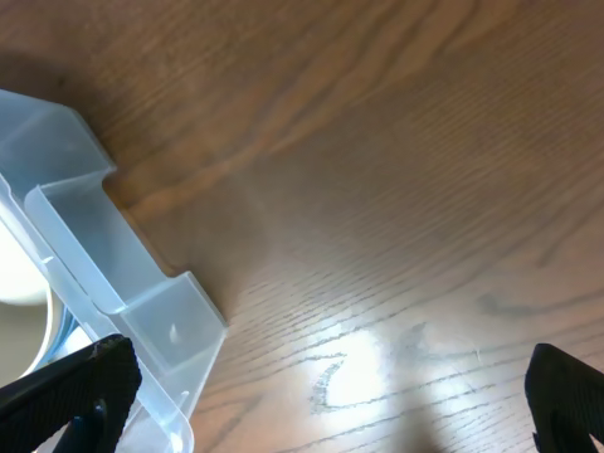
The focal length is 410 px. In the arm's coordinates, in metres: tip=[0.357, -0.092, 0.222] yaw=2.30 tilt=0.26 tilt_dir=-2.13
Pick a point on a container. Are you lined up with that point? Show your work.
Container: at (15, 139)
Where the gripper would land: (349, 215)
Error right in the picture: about -0.211 m
Error up in the picture: about 0.058 m
Picture right, in the arm's axes = (cos(yaw), sin(yaw)) = (cos(2.30), sin(2.30)) = (-0.666, 0.746)
Picture up, in the arm's axes = (-sin(yaw), cos(yaw)) = (-0.746, -0.666)
Move = error right * picture right + error up * picture up = -0.211 * (-0.666, 0.746) + 0.058 * (-0.746, -0.666) = (0.097, -0.196) m
New position = tip + move = (0.357, -0.092) + (0.097, -0.196) = (0.454, -0.288) m
Length of the move = sqrt(0.097^2 + (-0.196)^2) = 0.219 m
Lined up (within 0.02 m)? 0.219 >= 0.02, so no
